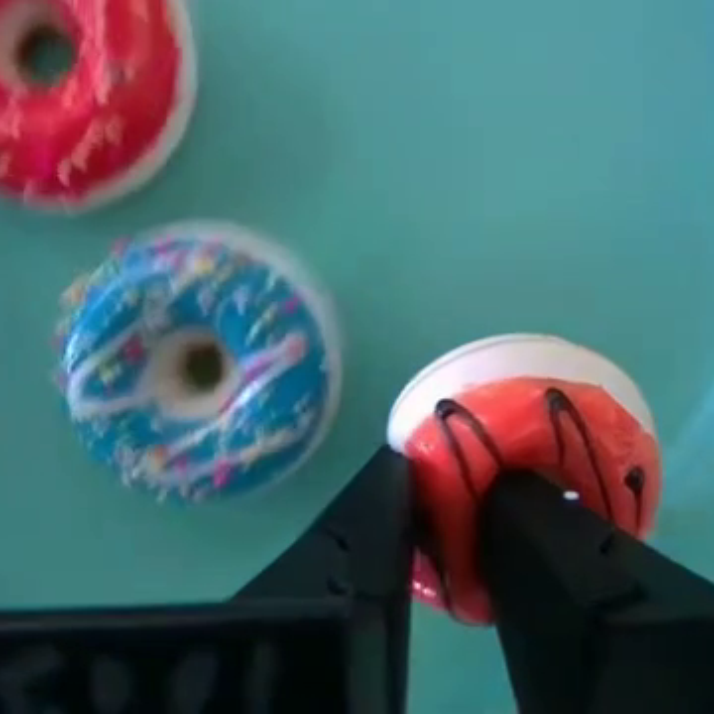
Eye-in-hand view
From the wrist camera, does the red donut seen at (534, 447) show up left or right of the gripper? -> Right, that's it.
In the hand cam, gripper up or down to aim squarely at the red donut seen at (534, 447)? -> The gripper should go up.
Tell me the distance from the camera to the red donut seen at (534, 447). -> About 93 millimeters.
